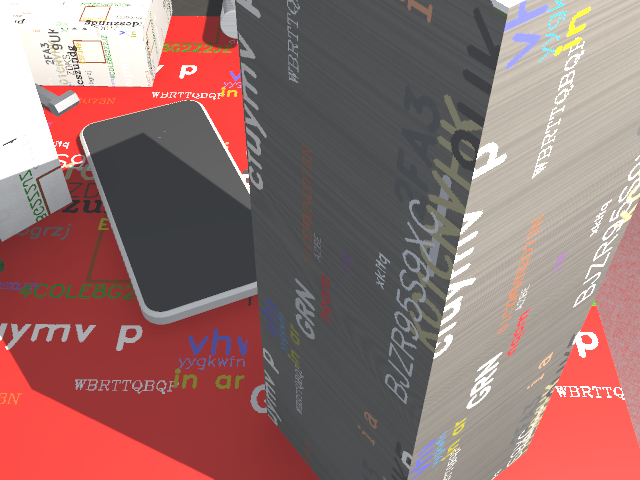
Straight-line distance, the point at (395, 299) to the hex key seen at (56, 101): 32.1 cm.
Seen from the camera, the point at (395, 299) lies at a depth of 17.2 cm.
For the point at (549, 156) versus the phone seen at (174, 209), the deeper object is the phone seen at (174, 209).
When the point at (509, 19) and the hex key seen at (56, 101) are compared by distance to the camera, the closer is the point at (509, 19).
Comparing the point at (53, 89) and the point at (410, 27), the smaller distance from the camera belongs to the point at (410, 27).
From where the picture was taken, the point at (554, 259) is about 18.0 cm away.
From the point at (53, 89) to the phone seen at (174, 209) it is 14.0 cm.
